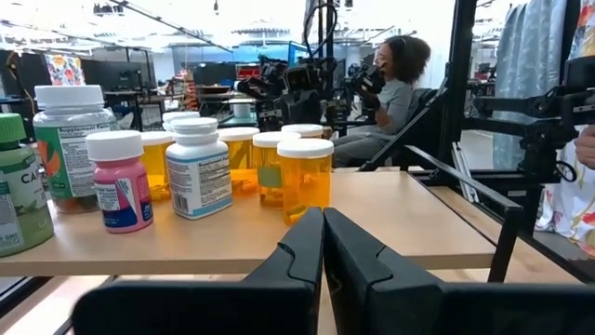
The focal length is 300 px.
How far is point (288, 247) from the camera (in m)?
0.07
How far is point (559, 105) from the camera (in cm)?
68.5
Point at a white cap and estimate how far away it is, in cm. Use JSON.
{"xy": [112, 145], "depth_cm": 22.4}
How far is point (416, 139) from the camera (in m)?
0.75
